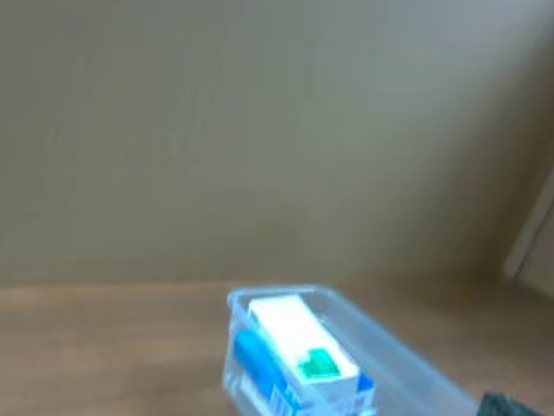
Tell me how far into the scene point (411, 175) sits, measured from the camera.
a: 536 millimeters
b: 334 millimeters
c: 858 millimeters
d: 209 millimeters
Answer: c
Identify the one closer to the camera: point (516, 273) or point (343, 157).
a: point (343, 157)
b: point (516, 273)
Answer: a
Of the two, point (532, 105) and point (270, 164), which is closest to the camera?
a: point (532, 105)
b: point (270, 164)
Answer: b
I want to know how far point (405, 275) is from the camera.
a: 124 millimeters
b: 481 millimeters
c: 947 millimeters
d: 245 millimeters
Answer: c
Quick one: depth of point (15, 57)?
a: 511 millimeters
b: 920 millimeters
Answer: a
